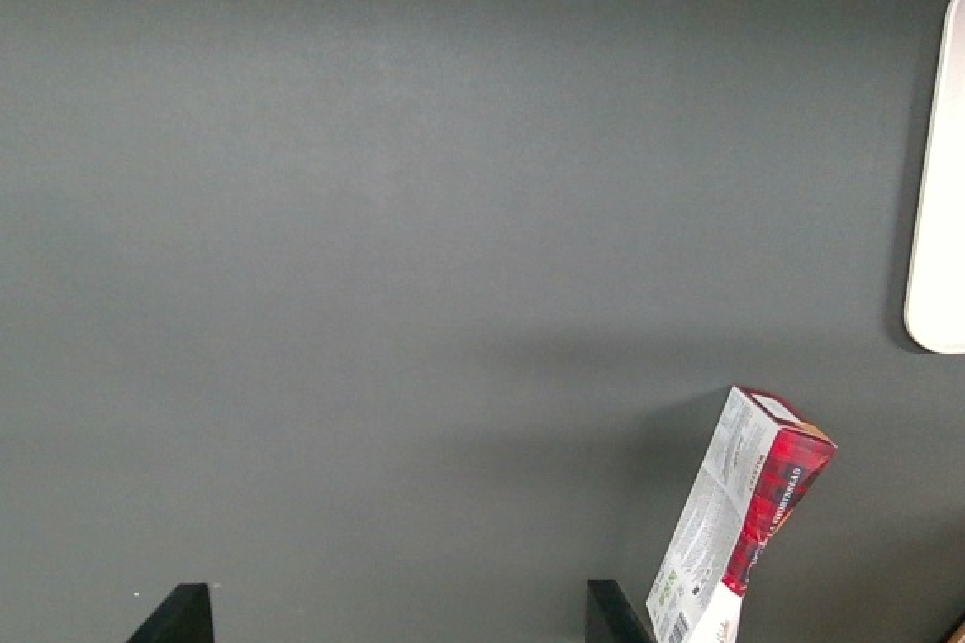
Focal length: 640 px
Prompt: Left or right of the gripper: the red cookie box near 739,526?
Response: right

Prompt: Depth of the red cookie box near 739,526 from the viewer? Give it in inches. Roughly is fine. Digits only.
Response: 18

